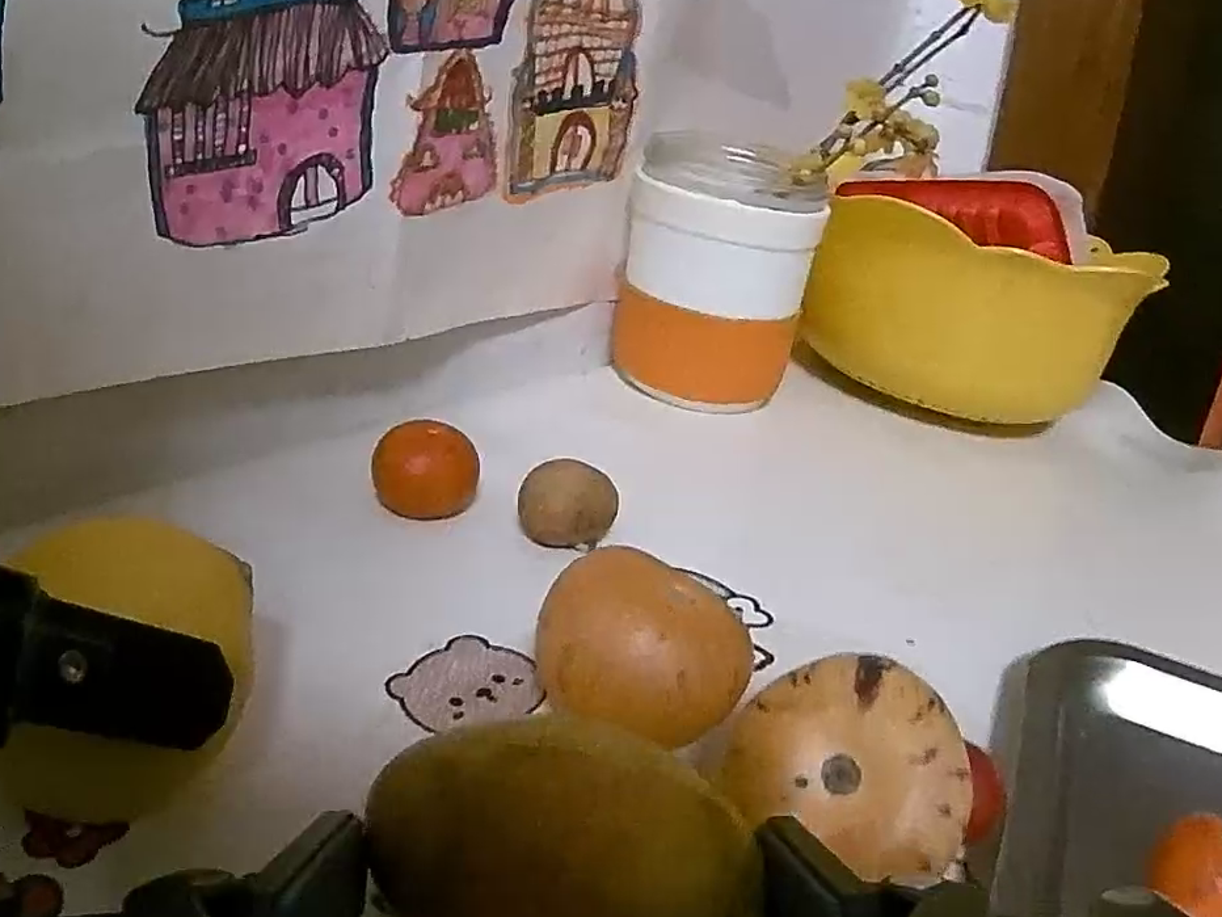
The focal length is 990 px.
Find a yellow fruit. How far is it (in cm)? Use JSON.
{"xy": [560, 866], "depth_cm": 11.9}
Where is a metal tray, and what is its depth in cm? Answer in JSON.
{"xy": [1113, 741], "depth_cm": 24.4}
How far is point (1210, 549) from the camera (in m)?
0.375
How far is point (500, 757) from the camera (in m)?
0.128
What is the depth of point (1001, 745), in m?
0.237
